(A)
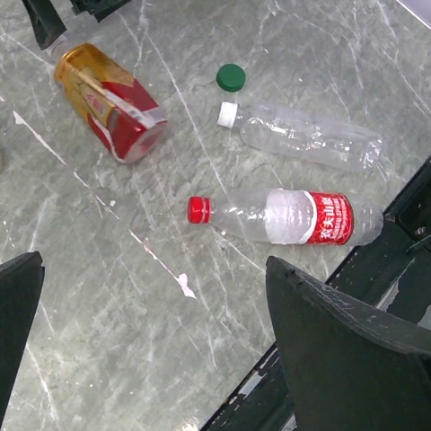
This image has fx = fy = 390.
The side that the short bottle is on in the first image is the right.
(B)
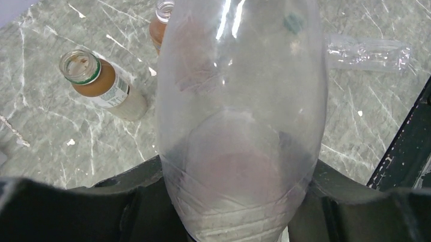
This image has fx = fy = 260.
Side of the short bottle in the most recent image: left.
